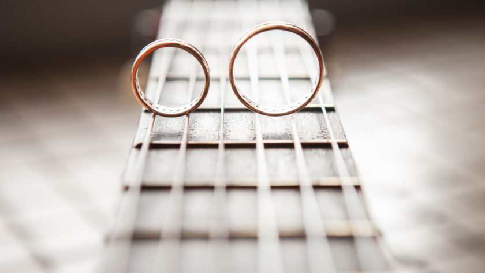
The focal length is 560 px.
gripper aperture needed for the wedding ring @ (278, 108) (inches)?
I'd estimate 0.9 inches.

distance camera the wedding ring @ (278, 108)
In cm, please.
Its depth is about 13.9 centimeters.

